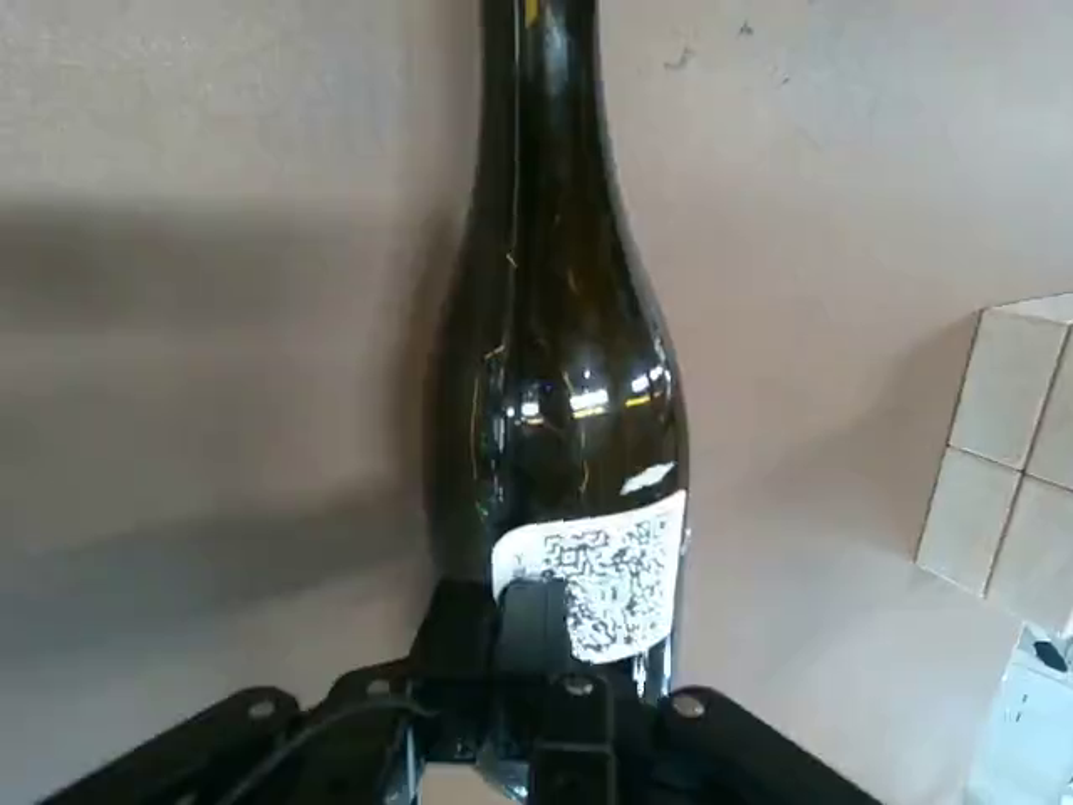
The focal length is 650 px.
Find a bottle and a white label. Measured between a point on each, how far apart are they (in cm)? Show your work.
Bottle: at (557, 462), depth ≈ 17.1 cm
White label: at (616, 560), depth ≈ 17.9 cm
Difference in the image plane ≈ 3.2 cm
Depth difference = 17.9 − 17.1 = 0.8 cm
Straight-line distance = √(difference in the image plane² + depth difference²) = √(3.2² + 0.8²) = 3.3 cm
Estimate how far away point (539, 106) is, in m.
0.164
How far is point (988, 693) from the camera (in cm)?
70.5
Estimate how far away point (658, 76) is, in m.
0.237
